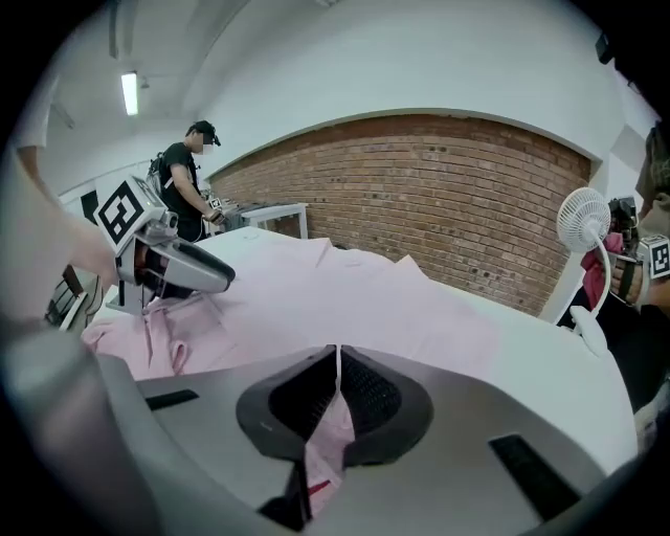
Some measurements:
Measure the straight-line distance from pixel x=452, y=183 to the shirt at x=345, y=293. Answer in m.
Measured in 3D, the distance from pixel x=452, y=183 to the shirt at x=345, y=293 is 1.110 meters.
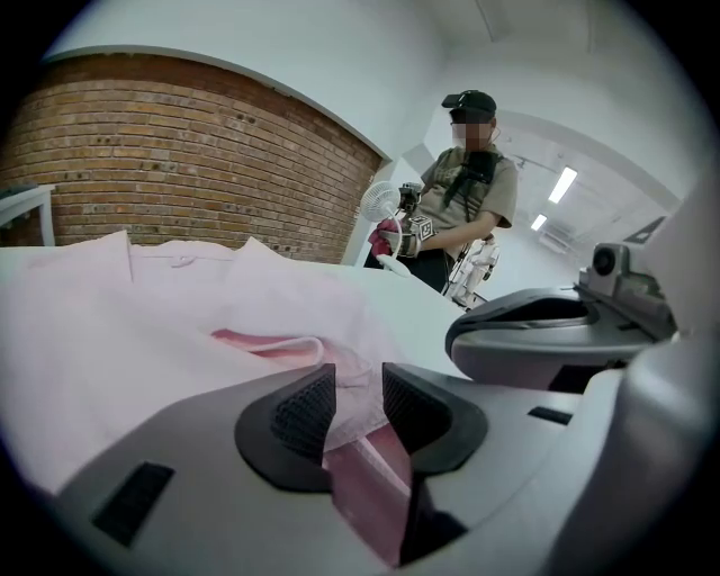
Measure the straight-line distance from pixel x=249, y=367 to pixel x=342, y=309. Answer in m.
Measured in 3D, the distance from pixel x=249, y=367 to pixel x=342, y=309 is 0.122 meters.
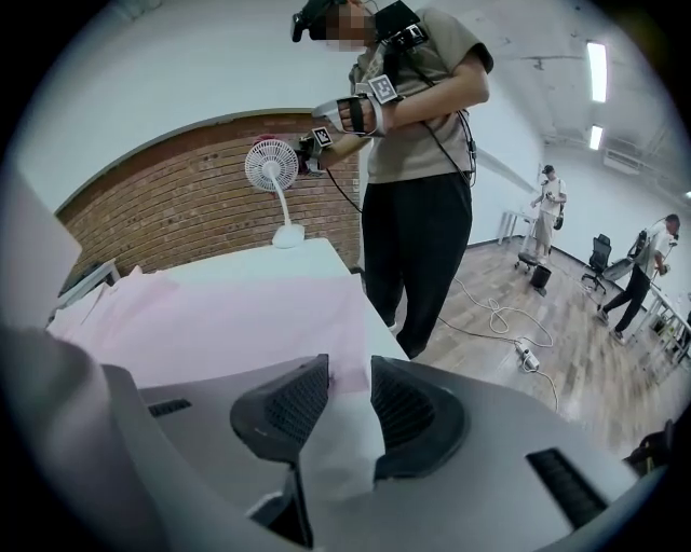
Measure the straight-line distance from pixel x=231, y=217 to the small white fan at x=270, y=167. Answer in m.
Measured in 3D, the distance from pixel x=231, y=217 to the small white fan at x=270, y=167 is 0.950 meters.
